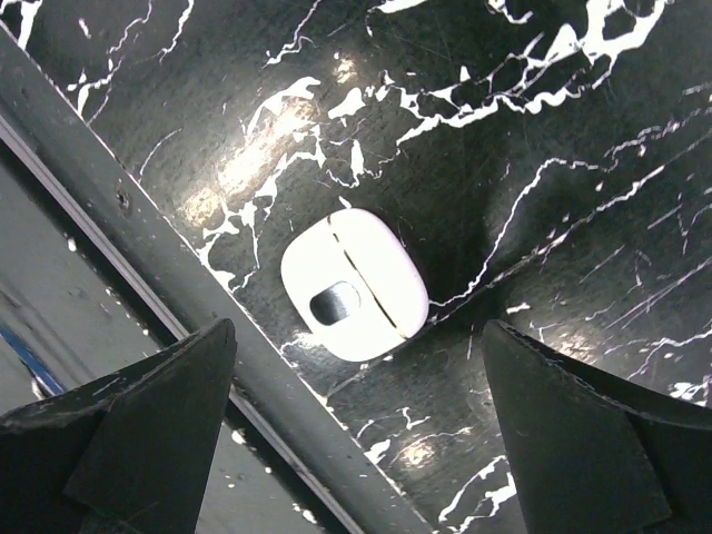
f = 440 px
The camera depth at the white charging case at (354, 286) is fifteen centimetres.
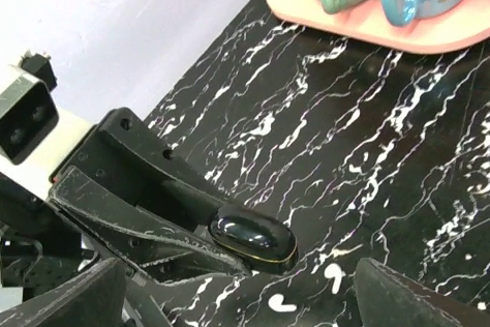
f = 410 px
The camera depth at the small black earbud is twenty-two centimetres.
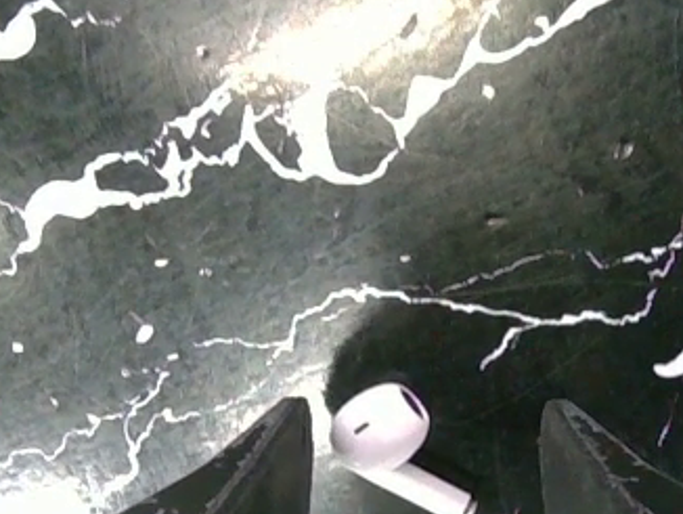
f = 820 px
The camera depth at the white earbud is fifteen centimetres.
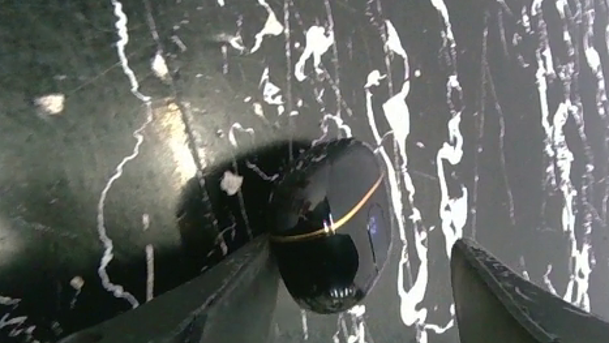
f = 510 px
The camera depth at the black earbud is thirteen centimetres.
